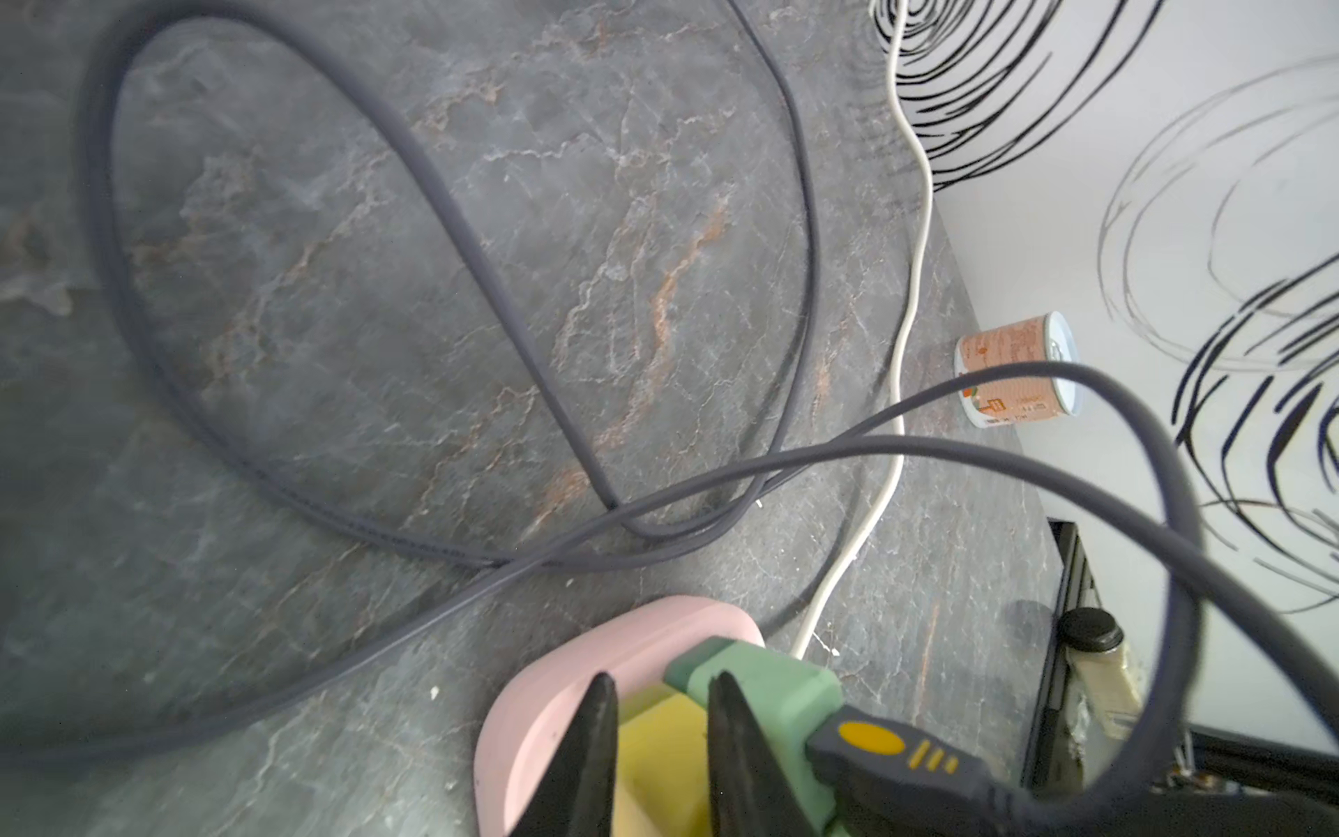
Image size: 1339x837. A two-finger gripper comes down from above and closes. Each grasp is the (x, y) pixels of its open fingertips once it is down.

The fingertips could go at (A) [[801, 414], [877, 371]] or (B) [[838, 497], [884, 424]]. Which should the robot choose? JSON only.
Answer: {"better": "B", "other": "misses"}

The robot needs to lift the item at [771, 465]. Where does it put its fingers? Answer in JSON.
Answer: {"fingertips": [[854, 494], [856, 405]]}

